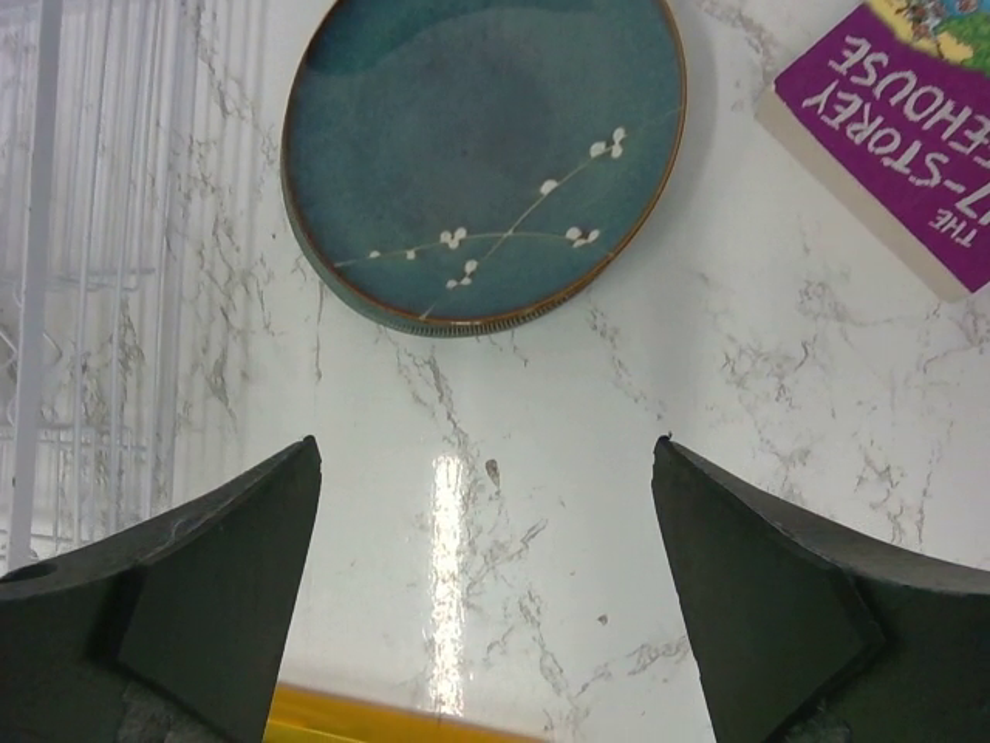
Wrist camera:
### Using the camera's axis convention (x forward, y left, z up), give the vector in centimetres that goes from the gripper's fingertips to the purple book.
11.5, -18.8, 13.0

